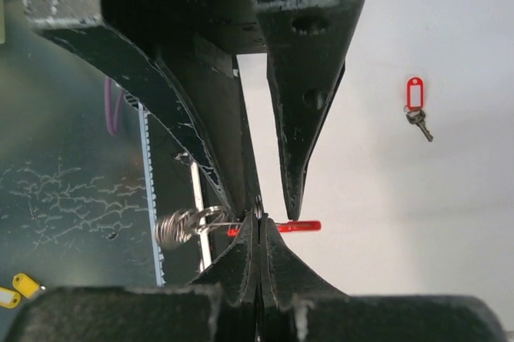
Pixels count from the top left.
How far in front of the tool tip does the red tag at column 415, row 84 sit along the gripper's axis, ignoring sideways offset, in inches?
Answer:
13.0 inches.
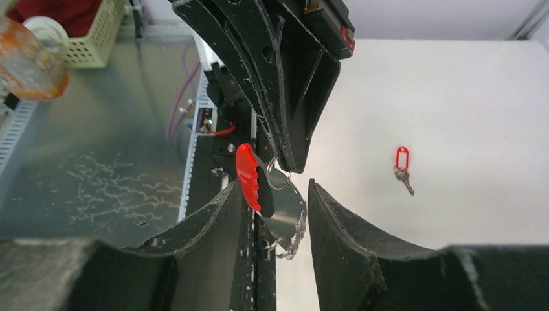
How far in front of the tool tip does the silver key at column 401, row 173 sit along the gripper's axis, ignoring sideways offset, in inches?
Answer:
8.8 inches.
